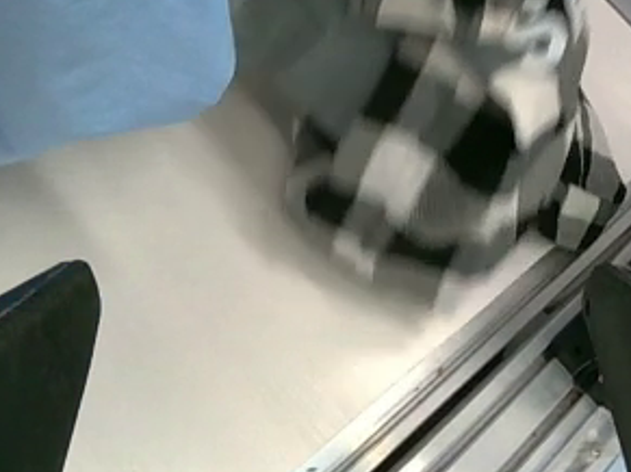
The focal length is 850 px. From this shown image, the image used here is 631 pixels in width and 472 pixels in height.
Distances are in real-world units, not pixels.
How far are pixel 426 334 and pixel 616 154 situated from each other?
25.7cm

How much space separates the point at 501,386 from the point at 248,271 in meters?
0.175

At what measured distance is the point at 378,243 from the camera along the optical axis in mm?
469

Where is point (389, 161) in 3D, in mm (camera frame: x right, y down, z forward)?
(38, -39, 433)

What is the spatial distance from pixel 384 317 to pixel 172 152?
0.550ft

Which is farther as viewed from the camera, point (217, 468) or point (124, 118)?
point (217, 468)

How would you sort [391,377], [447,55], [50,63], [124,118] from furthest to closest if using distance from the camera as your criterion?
[391,377]
[447,55]
[124,118]
[50,63]

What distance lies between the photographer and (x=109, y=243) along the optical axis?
489 millimetres

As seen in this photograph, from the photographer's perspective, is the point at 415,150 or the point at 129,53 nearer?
the point at 129,53

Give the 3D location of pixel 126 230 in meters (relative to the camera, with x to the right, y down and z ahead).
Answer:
(-0.109, -0.004, 0.497)

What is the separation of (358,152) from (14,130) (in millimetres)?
171

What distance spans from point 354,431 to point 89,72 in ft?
0.875

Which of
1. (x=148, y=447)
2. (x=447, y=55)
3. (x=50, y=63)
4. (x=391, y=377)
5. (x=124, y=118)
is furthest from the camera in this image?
(x=391, y=377)

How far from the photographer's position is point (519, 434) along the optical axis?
52.1 centimetres

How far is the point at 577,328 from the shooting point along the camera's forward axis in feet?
1.864

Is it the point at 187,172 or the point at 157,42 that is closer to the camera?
the point at 157,42

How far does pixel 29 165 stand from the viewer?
1.626ft

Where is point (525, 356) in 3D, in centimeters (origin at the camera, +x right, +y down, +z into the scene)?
(13.7, 7.8, 55.1)

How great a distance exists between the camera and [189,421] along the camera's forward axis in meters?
0.460

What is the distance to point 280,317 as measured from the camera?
0.505 m

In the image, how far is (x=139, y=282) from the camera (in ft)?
1.592

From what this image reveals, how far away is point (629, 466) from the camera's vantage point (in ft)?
0.434
